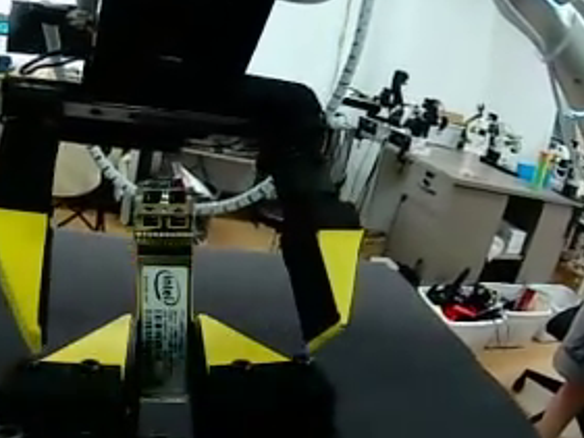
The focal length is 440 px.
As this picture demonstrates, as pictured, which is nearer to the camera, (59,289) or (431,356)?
(59,289)

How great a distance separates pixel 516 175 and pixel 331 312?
2772mm

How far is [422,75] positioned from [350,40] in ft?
2.067

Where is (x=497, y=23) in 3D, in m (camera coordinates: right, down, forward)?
(1.768, -1.429, 3.014)

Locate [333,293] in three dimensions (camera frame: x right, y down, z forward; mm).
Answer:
(14, 24, 141)

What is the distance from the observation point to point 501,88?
9.953 ft

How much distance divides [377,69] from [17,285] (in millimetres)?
3182

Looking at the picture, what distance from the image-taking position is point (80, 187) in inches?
61.91

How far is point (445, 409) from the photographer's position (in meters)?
0.398

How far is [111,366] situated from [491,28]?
3.813 m

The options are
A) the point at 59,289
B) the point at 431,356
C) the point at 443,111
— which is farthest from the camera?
the point at 443,111

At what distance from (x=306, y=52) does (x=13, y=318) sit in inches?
113.04

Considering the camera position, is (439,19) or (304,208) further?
(439,19)

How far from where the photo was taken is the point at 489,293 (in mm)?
1947

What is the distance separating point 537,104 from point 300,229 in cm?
324.7

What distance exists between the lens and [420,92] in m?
3.139

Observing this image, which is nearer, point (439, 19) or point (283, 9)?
point (283, 9)

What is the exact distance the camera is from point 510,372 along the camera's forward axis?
1.795 meters

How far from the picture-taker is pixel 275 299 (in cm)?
52.1

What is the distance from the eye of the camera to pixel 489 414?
1.313 feet

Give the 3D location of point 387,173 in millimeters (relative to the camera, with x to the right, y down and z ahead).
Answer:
(543, -238, 2413)

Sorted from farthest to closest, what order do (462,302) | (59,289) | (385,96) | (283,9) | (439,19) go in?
(439,19)
(283,9)
(385,96)
(462,302)
(59,289)

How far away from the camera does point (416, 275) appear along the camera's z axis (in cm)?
199.4
